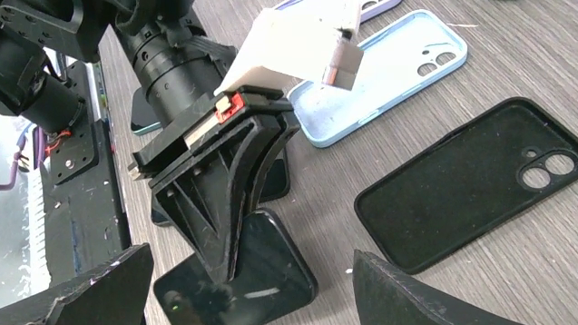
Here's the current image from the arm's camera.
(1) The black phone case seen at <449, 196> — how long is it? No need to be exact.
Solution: 151 mm
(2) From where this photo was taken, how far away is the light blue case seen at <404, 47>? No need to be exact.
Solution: 356 mm
